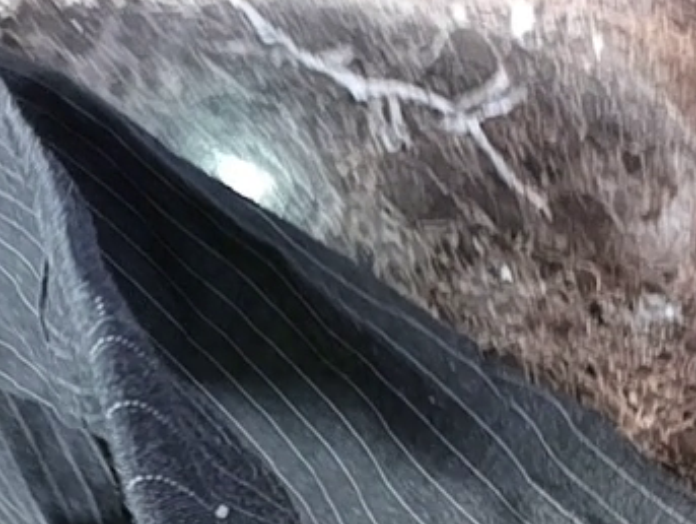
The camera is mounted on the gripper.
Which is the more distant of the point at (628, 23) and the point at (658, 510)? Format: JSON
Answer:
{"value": "point at (628, 23)"}
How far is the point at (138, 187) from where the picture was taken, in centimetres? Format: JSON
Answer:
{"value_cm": 28.0}
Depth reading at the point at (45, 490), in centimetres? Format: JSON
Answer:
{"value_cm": 25.2}
